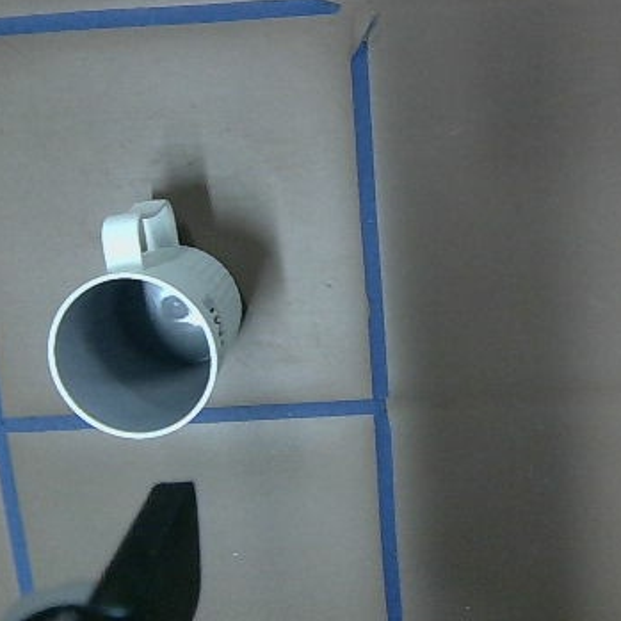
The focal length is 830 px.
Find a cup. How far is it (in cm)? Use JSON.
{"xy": [139, 338], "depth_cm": 48.9}
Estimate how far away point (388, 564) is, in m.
0.530
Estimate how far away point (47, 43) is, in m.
0.460
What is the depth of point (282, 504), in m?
0.523
